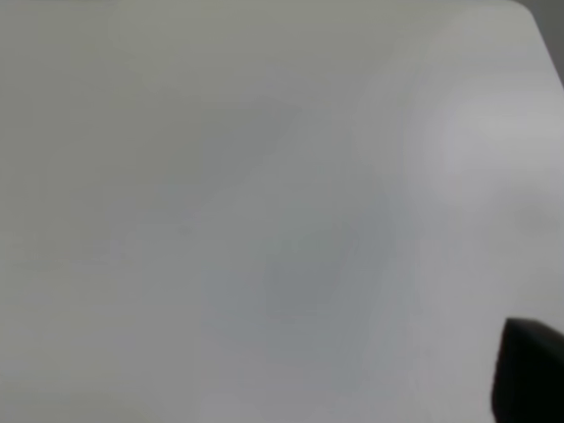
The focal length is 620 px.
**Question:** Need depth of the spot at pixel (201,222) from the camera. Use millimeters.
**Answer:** About 436 millimeters.

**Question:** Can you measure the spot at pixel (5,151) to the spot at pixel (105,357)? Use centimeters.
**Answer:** About 19.8 centimeters.

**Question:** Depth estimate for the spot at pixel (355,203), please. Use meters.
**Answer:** About 0.447 meters.

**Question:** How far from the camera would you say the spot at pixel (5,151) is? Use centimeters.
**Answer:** About 47.8 centimeters.

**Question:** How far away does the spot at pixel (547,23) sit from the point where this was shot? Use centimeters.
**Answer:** About 63.9 centimeters.

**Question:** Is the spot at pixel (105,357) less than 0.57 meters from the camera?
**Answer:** Yes.

